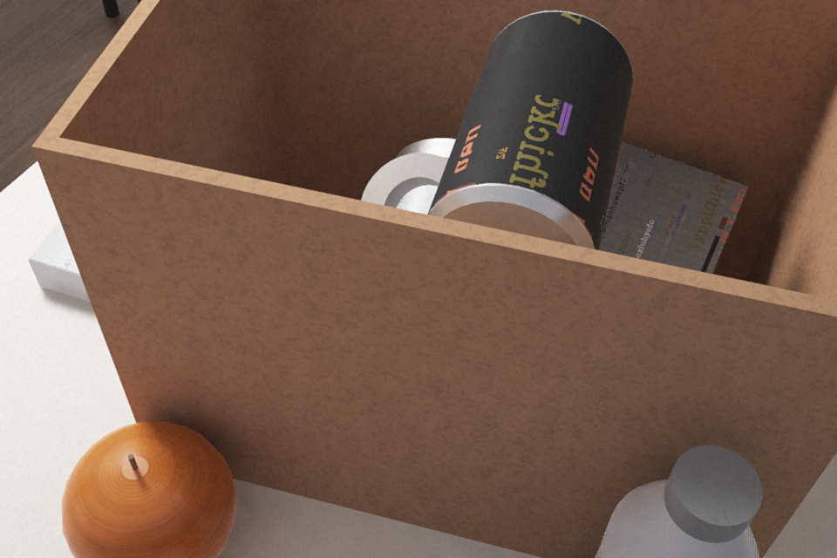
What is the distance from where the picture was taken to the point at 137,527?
0.421 meters

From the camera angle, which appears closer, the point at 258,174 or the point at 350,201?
the point at 350,201

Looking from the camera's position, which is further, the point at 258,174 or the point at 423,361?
the point at 258,174

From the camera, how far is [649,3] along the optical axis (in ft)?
1.509

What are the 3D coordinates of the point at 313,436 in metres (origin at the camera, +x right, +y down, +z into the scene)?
(-0.048, 0.072, 0.453)

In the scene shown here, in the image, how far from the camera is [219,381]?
17.23 inches

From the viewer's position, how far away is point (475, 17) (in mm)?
491

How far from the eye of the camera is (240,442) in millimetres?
477

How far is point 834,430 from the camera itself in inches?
13.79

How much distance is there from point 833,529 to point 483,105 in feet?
0.952

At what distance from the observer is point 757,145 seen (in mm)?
505

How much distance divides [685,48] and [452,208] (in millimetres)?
185

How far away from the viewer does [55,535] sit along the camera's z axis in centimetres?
48.8

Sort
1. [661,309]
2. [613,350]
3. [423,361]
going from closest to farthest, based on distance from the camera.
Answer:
[661,309] < [613,350] < [423,361]

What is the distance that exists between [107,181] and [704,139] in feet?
1.005

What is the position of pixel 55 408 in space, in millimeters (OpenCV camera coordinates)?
(-196, 70, 534)

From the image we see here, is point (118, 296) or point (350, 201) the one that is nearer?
point (350, 201)

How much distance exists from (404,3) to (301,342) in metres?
0.196

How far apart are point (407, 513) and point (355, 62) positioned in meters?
0.239

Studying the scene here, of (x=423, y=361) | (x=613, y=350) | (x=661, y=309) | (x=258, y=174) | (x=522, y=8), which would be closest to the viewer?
(x=661, y=309)

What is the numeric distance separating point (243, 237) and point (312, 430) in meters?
0.127

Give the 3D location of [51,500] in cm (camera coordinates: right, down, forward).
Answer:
(-18.6, 11.2, 50.0)

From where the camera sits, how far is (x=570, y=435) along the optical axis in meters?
0.397
